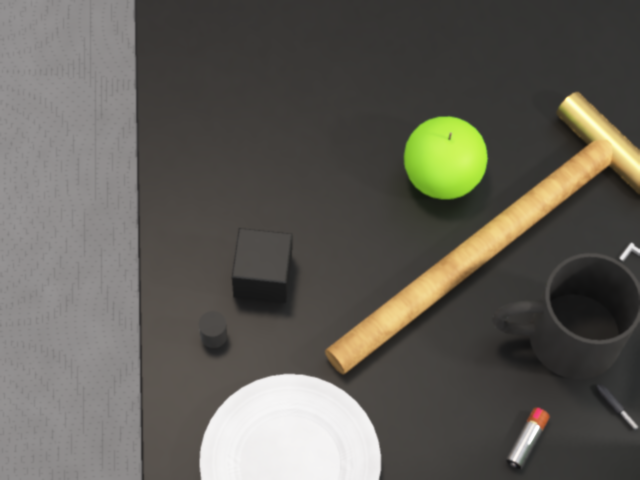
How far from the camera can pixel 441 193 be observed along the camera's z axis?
3.940 ft

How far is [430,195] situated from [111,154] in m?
0.929

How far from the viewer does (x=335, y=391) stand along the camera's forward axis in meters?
1.143

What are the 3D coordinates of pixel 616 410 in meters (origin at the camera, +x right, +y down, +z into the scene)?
(0.240, 0.138, 1.152)

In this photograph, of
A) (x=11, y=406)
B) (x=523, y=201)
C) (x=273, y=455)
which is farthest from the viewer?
(x=11, y=406)

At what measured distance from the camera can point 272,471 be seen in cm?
112.6

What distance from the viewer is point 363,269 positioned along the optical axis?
1206 mm

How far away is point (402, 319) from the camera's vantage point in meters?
1.165

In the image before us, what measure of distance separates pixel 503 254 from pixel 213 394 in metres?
0.275

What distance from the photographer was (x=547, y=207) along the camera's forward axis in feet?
3.979

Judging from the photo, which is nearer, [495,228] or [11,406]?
[495,228]

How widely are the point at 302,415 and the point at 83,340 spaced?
84.1 cm

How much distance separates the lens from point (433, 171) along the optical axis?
118.7cm

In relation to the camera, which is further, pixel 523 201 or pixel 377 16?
pixel 377 16

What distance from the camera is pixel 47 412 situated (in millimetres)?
1883

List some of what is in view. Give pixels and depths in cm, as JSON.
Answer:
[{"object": "plug", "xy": [615, 404], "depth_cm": 115.2}, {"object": "hammer", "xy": [498, 230], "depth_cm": 119.6}]

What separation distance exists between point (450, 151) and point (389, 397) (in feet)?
0.689

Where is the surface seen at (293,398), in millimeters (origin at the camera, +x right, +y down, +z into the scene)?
(-21, 127, 1145)
